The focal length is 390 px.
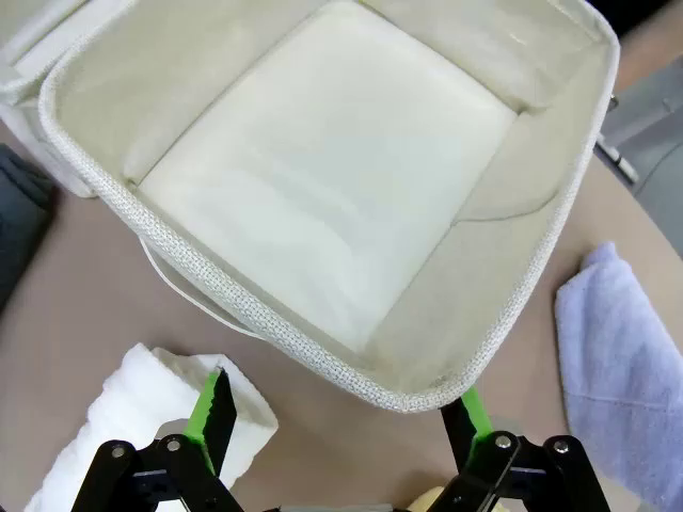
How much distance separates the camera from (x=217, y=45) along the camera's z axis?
0.711 ft

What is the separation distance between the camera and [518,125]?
294mm

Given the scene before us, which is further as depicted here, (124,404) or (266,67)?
(266,67)

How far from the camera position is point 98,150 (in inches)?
7.18

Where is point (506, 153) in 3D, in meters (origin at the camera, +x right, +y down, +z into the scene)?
(0.129, -0.088, 0.278)

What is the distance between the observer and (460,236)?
247mm

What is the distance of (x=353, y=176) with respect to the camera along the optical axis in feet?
0.896

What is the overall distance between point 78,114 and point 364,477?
27.9 cm

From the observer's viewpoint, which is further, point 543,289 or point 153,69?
point 543,289

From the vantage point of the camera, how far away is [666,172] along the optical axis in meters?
1.293

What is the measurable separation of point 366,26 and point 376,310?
0.814ft

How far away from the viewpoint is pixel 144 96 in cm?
19.2

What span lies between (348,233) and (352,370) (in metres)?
0.154

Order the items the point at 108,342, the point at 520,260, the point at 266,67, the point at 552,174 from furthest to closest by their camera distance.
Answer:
1. the point at 266,67
2. the point at 108,342
3. the point at 552,174
4. the point at 520,260

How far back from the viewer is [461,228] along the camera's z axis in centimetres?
25.8

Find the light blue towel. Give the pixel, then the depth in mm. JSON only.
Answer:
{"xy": [624, 362], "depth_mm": 217}

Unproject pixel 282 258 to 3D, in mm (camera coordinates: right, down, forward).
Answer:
(-40, -4, 255)

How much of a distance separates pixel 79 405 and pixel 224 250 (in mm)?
157
